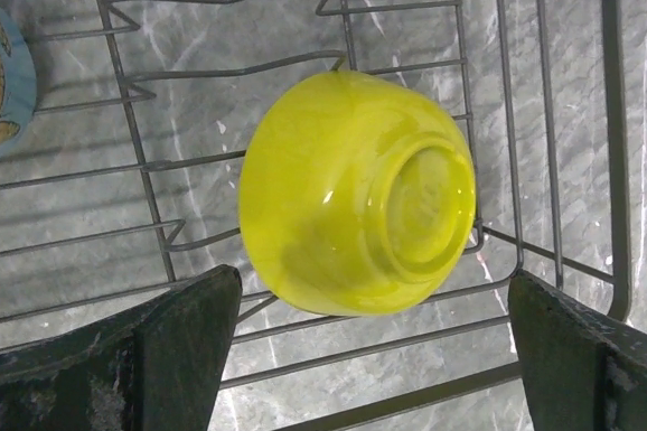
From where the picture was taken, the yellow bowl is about seventeen centimetres away.
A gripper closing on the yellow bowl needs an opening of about ten centimetres.
